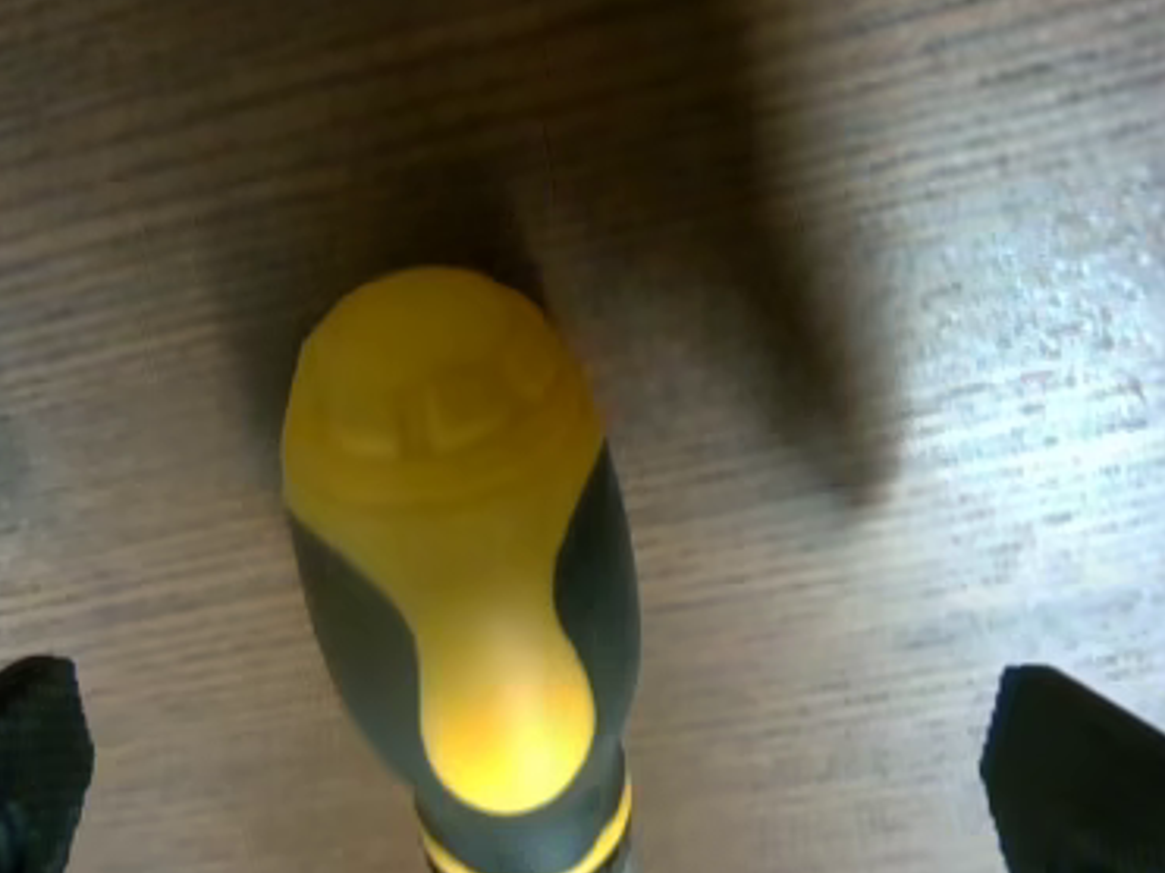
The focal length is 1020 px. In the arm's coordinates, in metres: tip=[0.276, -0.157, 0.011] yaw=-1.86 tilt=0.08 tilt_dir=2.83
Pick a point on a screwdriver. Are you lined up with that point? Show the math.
Screwdriver: pixel (444, 504)
Going straight down, the gripper lands at: (531, 715)
Offset right in the picture ≈ -0.007 m
Offset up in the picture ≈ 0.027 m
Picture right, in the arm's axes = (cos(yaw), sin(yaw)) = (cos(-1.86), sin(-1.86)) = (-0.285, -0.958)
Picture up, in the arm's axes = (-sin(yaw), cos(yaw)) = (0.958, -0.285)
Move = offset right · picture right + offset up · picture up = -0.007 · (-0.285, -0.958) + 0.027 · (0.958, -0.285) = (0.028, -0.001) m
New position = tip + move = (0.276, -0.157) + (0.028, -0.001) = (0.304, -0.158) m
Length of the move = √(0.028² + (-0.001)²) = 0.028 m
Lined up (within 0.02 m)? 0.028 ≥ 0.02, so no
